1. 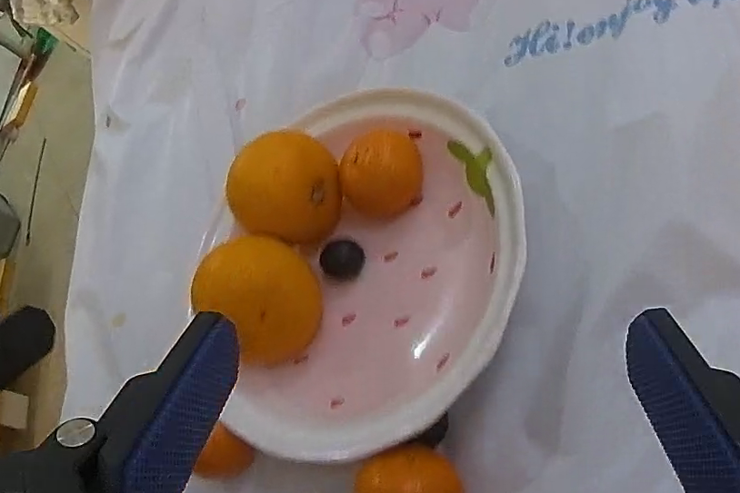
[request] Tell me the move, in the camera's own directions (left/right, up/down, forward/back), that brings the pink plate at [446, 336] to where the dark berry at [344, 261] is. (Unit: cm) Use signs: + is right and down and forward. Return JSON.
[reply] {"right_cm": -5.1, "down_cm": -2.7, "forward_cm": 3.8}
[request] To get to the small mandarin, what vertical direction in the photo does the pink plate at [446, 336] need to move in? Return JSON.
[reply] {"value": "up"}
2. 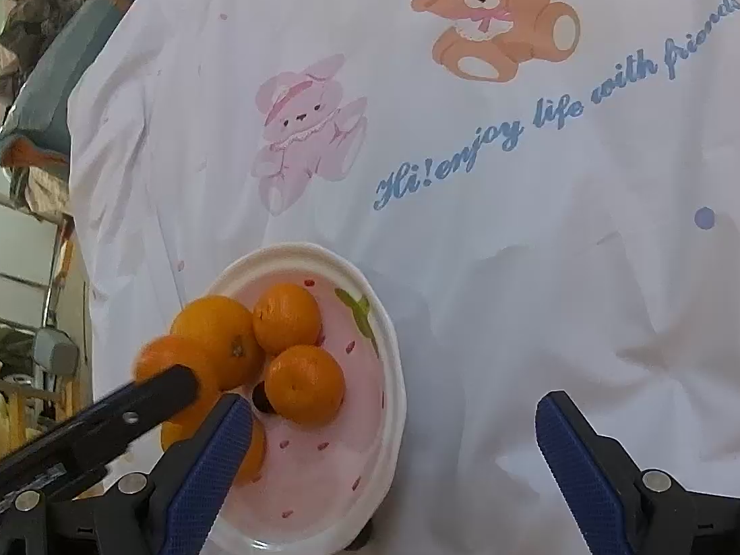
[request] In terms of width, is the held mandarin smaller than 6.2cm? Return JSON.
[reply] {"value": true}
